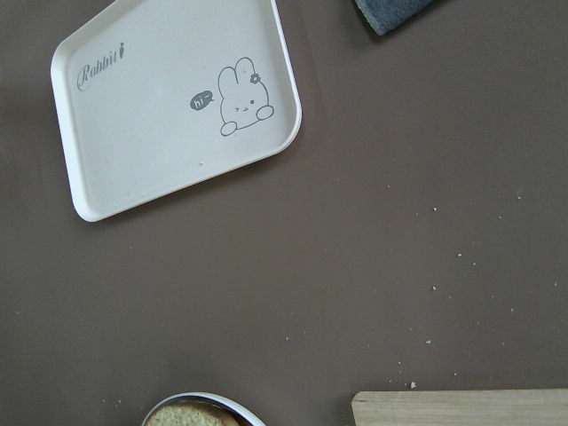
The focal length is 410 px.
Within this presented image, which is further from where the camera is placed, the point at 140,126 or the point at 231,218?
the point at 140,126

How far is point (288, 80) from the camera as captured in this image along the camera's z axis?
34.9 cm

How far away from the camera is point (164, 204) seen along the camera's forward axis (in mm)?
431

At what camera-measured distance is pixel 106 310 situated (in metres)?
0.478

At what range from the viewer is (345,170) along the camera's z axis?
33.4cm

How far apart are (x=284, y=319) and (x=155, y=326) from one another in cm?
16.0

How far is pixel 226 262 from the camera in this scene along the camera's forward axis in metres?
0.394

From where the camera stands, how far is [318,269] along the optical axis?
0.348m

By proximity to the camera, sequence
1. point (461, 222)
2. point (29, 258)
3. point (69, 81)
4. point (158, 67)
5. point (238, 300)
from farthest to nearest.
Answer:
1. point (29, 258)
2. point (69, 81)
3. point (158, 67)
4. point (238, 300)
5. point (461, 222)

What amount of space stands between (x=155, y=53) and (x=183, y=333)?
292mm

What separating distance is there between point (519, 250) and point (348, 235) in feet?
0.399

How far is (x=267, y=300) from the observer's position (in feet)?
1.223

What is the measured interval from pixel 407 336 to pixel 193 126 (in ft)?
0.898

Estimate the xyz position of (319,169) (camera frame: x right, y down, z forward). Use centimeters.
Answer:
(2.9, -3.6, 34.5)

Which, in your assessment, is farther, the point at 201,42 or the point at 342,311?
the point at 201,42

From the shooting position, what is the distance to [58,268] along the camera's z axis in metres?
0.522

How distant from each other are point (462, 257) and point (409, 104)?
0.120 metres

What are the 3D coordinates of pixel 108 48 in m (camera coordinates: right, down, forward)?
(-0.200, -0.185, 0.464)

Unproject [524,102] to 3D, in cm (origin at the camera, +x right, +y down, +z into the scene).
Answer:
(16.0, -7.3, 27.3)

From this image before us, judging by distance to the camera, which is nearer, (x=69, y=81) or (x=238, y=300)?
(x=238, y=300)

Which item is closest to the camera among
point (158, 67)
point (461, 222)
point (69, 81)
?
point (461, 222)

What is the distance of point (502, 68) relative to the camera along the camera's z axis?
0.279 meters

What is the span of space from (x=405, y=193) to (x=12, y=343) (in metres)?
0.581
